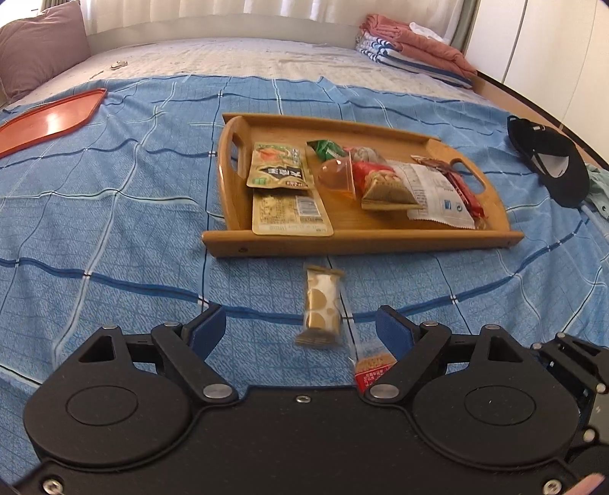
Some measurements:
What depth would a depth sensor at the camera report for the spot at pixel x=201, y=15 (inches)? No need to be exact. about 42 in
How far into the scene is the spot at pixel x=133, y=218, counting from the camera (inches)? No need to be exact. about 9 in
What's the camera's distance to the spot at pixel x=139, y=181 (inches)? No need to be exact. about 11 in
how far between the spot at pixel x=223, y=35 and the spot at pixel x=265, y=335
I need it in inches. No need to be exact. about 61 in
